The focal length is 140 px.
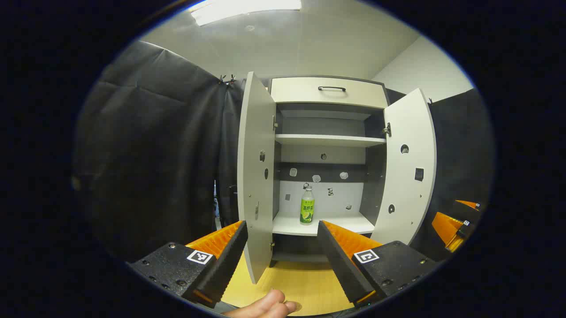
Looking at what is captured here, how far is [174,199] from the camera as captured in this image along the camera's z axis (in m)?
0.493

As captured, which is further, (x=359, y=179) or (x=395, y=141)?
(x=359, y=179)

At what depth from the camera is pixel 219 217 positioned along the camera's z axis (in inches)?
34.05

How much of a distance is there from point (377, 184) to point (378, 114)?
356mm

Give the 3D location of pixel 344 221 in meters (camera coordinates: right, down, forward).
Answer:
(0.306, 0.340, 0.590)

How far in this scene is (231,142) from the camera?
87.8 cm

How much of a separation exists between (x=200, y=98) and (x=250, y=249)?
0.855 m

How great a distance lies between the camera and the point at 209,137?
754 mm

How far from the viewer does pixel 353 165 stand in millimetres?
706

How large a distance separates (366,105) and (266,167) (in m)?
0.468

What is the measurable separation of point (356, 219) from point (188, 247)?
743mm

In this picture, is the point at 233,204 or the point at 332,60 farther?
the point at 332,60

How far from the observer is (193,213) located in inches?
23.75

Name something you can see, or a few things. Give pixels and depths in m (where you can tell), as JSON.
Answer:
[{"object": "bottle", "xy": [307, 205], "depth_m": 0.579}, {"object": "cabinet", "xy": [329, 90], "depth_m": 0.471}, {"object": "yellow tabletop", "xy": [305, 282]}]

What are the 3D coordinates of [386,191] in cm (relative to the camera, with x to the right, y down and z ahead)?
(39.6, 13.1, 42.3)

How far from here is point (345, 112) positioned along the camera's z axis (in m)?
0.573

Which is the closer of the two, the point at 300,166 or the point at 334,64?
the point at 300,166

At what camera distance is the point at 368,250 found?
0.214 ft
